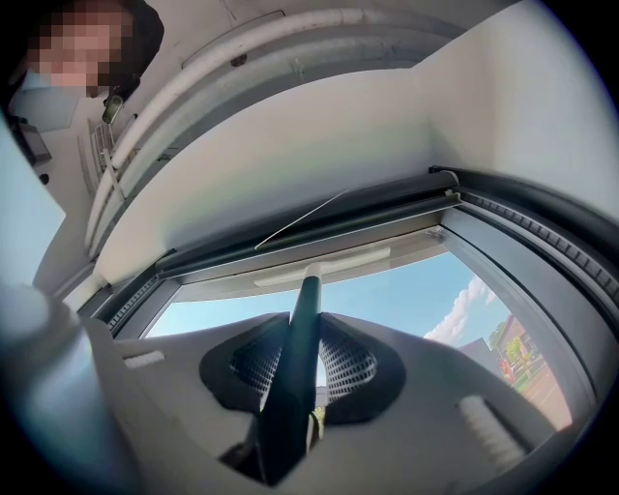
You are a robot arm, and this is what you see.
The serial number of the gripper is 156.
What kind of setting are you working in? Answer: I'm indoors beside a window, with blue sky and a cloud visible outside.
Which of the two, pixel <275, 133> or the point at <303, 300>, is further from the camera? Answer: pixel <275, 133>
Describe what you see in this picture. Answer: A fisheye view shows a dark rod held between two dark, mesh-lined gripper fingers in front of a window, with pale pipes along a wall and a person with a blurred face in the upper left corner.
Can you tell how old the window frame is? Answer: No, I can't tell the window frame's age from this photo.
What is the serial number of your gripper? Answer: The gripper's serial number is 156.
How much distance separates the camera from pixel <280, 323> (millimetres)? Answer: 91 mm
